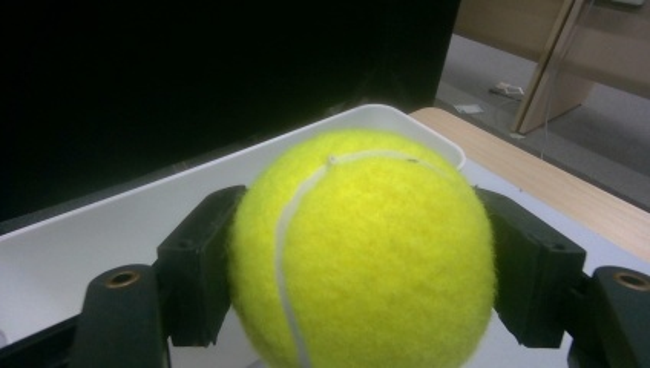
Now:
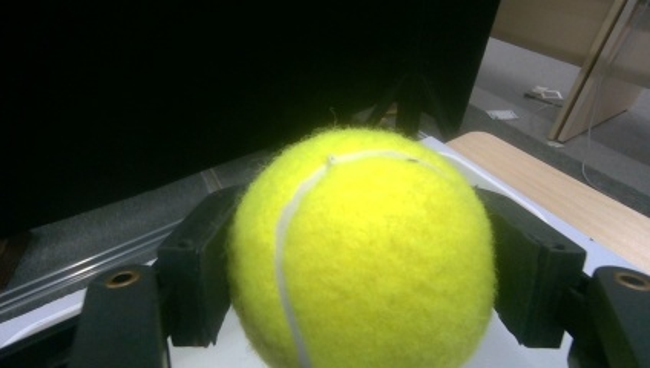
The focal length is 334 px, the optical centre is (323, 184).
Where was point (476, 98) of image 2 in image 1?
[443, 94]
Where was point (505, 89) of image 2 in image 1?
[471, 85]
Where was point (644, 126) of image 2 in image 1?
[595, 119]
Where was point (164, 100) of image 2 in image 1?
[132, 91]
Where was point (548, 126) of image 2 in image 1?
[510, 119]
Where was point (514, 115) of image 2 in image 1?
[479, 109]
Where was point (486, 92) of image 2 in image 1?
[453, 88]
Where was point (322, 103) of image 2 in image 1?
[294, 96]
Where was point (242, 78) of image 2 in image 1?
[212, 70]
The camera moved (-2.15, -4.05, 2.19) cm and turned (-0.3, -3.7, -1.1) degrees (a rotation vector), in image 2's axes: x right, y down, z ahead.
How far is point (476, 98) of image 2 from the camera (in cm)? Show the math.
Same point in image 1: (443, 94)
Lens distortion: small
Corrected for the turn = (443, 94) rotated by (0.3, 3.7, 1.1) degrees = (470, 92)
Shift in x = 470 − 476 = -6 px, too small to triangulate
Depth ≈ 185.7 cm
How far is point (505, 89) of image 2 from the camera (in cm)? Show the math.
Same point in image 1: (471, 85)
Lens distortion: small
Corrected for the turn = (471, 85) rotated by (0.3, 3.7, 1.1) degrees = (500, 83)
Shift in y = 83 − 89 = -6 px, too small to triangulate
Depth ≈ 192.4 cm
